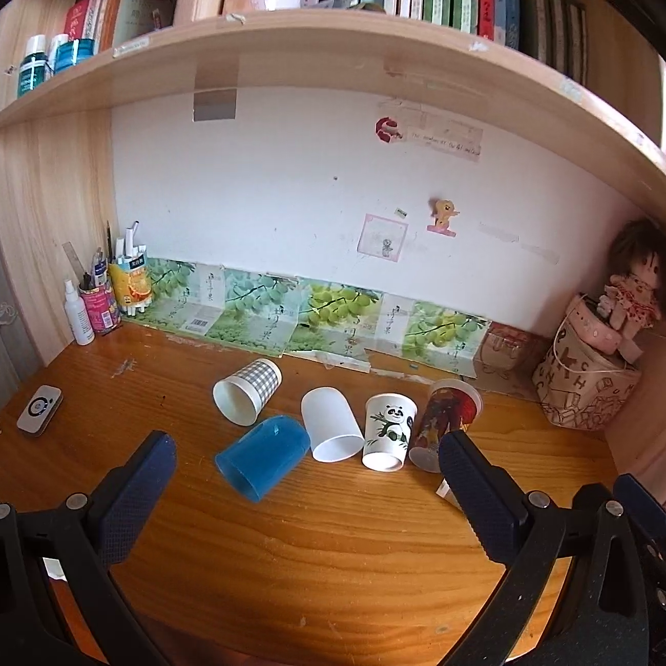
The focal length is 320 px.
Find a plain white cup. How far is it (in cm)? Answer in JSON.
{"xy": [331, 424], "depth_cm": 37.5}
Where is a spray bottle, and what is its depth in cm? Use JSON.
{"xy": [78, 313], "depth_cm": 47.9}
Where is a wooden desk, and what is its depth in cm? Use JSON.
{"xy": [304, 553], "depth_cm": 29.0}
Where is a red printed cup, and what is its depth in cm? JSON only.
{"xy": [444, 424], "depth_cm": 37.0}
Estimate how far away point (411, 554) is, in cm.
29.0
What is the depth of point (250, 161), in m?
0.458
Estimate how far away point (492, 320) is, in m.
0.522
